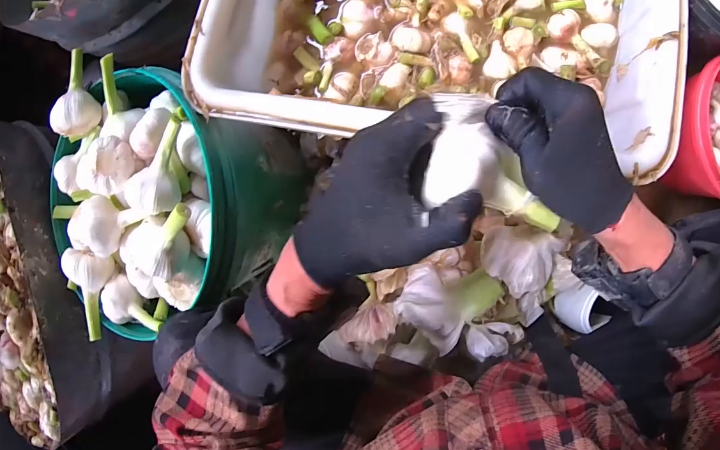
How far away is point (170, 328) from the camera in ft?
1.052

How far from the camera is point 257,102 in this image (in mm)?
350

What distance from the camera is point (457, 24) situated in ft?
1.352

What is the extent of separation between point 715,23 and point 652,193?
346mm

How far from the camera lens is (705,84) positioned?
1.157 feet

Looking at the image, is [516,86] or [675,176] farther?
[675,176]

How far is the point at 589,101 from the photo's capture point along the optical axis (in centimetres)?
19.8

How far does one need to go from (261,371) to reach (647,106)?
394 mm

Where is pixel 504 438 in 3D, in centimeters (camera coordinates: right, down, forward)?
(8.6, 14.4, 22.0)

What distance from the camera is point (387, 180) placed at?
0.705 feet

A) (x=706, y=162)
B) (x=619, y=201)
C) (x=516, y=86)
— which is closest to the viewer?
(x=619, y=201)

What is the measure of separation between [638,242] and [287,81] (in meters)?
0.416

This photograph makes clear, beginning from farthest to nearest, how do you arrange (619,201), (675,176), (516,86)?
(675,176) → (516,86) → (619,201)

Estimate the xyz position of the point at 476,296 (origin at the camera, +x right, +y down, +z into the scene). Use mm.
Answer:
(125, 81, 415)

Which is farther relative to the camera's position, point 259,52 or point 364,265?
point 259,52

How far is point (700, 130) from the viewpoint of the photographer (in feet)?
1.211

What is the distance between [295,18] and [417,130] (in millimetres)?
337

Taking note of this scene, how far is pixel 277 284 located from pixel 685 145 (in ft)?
1.840

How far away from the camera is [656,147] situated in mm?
274

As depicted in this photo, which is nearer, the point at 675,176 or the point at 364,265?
the point at 364,265

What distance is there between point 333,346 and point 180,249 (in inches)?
8.96

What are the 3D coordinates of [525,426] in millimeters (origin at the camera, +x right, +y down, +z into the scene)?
(102, 139, 221)

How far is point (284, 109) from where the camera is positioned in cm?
34.0
